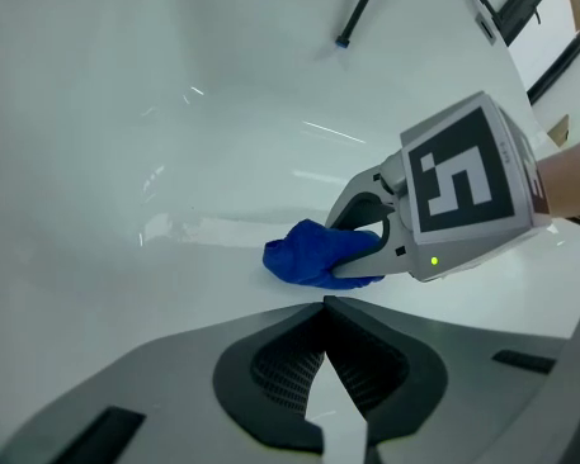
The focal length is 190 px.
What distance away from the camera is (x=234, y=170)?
0.261 m

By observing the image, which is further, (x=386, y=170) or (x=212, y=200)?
(x=212, y=200)

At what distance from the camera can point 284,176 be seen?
0.287 metres

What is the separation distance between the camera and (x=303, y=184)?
29.4cm

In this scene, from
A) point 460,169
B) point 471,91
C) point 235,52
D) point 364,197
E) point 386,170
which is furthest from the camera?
point 471,91

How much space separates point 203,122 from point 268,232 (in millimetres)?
200

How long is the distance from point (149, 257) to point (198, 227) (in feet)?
0.215

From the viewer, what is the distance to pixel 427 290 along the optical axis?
0.309 meters

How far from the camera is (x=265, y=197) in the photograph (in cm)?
26.5

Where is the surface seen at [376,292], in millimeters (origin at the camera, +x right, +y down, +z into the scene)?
(134, 99, 282)

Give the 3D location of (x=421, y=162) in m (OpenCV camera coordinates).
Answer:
(0.073, -0.038, 0.086)

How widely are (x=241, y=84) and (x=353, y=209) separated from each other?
281mm

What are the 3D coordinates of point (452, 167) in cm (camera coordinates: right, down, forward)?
(7.9, -3.0, 7.0)

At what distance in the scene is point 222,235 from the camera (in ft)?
0.757

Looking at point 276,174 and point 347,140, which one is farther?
point 347,140

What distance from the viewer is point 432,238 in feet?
0.269

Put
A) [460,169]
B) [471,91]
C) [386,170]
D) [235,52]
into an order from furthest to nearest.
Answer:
[471,91], [235,52], [386,170], [460,169]

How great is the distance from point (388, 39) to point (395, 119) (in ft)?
0.585

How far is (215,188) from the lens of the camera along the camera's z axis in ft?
0.804

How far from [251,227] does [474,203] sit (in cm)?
22.5

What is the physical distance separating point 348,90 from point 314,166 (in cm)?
17.1

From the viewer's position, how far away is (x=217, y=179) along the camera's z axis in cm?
24.9

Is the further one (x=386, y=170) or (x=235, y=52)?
(x=235, y=52)
